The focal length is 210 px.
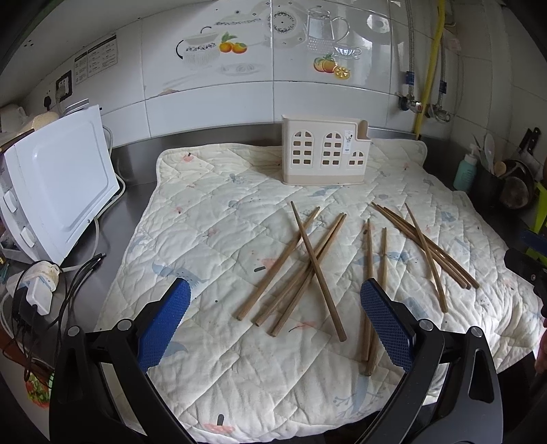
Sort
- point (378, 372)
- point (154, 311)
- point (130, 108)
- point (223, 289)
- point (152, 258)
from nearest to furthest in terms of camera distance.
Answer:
1. point (154, 311)
2. point (378, 372)
3. point (223, 289)
4. point (152, 258)
5. point (130, 108)

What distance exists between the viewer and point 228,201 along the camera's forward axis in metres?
0.393

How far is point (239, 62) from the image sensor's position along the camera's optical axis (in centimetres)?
38.7

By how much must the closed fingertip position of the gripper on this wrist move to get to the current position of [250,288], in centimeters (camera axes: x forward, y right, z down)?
(10.5, -2.9, 4.4)

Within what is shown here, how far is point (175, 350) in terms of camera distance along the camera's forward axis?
0.166 metres

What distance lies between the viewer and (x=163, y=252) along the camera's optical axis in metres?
0.280

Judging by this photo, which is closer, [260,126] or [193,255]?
[193,255]

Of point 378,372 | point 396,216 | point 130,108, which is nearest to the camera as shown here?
point 378,372

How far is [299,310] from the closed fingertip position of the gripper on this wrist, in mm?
107

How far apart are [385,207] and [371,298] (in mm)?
322

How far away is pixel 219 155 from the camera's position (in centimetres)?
48.5

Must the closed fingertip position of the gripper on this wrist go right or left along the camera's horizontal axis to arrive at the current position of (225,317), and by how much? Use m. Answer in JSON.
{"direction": "left", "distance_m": 0.054}

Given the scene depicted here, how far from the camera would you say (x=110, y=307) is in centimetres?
19.2

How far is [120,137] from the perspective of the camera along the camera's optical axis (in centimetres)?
43.6

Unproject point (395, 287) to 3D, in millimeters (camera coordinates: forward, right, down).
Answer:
(229, 152, 84)

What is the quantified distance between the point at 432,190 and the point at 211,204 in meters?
0.543

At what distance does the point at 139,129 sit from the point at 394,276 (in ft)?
2.112

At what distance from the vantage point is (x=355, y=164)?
429 millimetres

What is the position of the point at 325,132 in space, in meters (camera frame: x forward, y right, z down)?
(0.379, 0.097, -0.173)

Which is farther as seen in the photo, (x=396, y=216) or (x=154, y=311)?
(x=396, y=216)

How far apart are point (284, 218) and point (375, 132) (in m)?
0.394

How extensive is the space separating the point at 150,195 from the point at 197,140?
0.177 metres

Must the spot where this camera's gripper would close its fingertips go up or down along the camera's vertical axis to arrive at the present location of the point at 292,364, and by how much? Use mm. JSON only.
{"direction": "down", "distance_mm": 99}

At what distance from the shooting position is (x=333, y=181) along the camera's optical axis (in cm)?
44.5

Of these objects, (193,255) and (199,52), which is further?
(199,52)

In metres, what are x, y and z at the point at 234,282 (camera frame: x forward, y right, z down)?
(0.243, -0.050, 0.074)

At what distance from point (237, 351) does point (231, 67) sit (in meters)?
0.539
